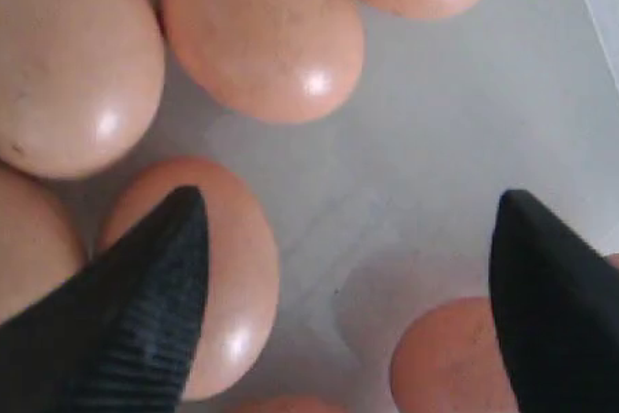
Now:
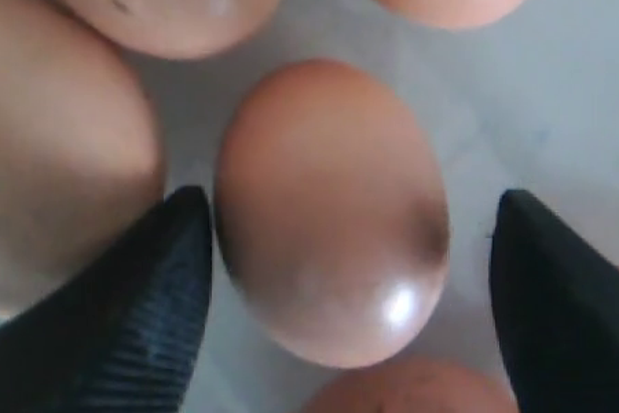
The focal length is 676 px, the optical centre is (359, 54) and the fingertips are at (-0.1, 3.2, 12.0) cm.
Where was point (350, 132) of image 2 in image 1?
[215, 208]
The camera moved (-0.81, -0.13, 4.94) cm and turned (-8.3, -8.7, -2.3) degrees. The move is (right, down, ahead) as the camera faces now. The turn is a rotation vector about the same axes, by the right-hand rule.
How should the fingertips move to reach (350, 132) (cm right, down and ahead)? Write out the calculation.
In image 1: (215, 208)
Lens distortion: small
With the camera's turn undone = (215, 208) rotated by (8.3, 8.7, 2.3) degrees = (318, 102)
Shift in x = 318 - 350 = -32 px
Pixels from centre = 318 - 359 = -41 px
Depth = (focal length * move right - pixels from centre * move ahead) / shift = (676 * (-0.81) - (-41) * 4.94) / (-32) = (-547.56 - (-202.54)) / (-32) = -345.02 / (-32) = 10.8 cm
Right of the camera = (x - centre x) * depth / focal length = (350 - 359) * 10.8 / 676 = -0.1 cm
Down from the camera = (y - centre y) * depth / focal length = (132 - 54) * 10.8 / 676 = 1.2 cm
Offset = (right, down, depth) - fingertips = (-0.1, 1.2, 10.8) - (-0.1, 3.2, 12.0) = (0.0, -2.0, -1.2) cm
If I closed now, would that point be between the fingertips? no
